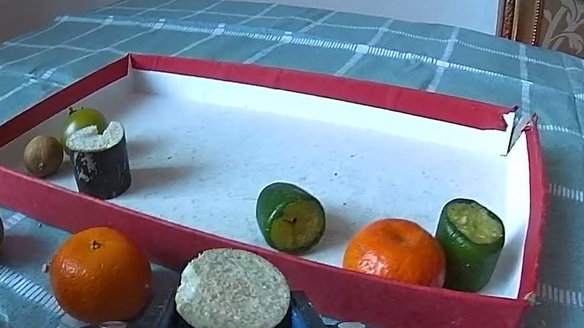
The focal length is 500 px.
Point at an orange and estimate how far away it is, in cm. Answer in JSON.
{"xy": [100, 275], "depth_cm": 19.2}
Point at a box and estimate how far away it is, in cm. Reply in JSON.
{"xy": [211, 130], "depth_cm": 35.2}
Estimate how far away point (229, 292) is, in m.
0.119
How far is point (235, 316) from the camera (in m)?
0.114
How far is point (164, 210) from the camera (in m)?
0.276
